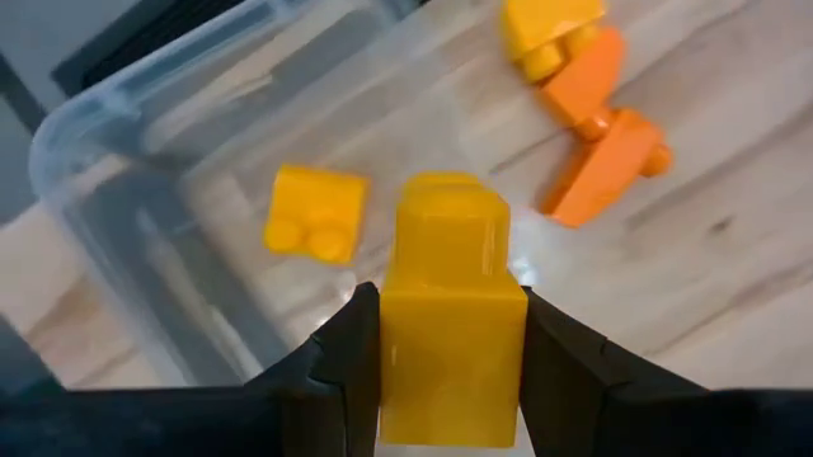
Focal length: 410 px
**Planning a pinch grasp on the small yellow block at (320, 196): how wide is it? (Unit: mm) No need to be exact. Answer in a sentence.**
To fit around the small yellow block at (320, 196), the fingers should spread 64 mm.

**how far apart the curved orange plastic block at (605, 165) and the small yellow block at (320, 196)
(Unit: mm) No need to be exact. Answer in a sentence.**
Going straight from the curved orange plastic block at (605, 165) to the small yellow block at (320, 196) covers 208 mm.

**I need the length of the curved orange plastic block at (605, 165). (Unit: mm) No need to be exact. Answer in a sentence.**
The overall length of the curved orange plastic block at (605, 165) works out to 97 mm.

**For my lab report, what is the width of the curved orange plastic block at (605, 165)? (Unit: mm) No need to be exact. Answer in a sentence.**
In reality, the curved orange plastic block at (605, 165) is 43 mm wide.

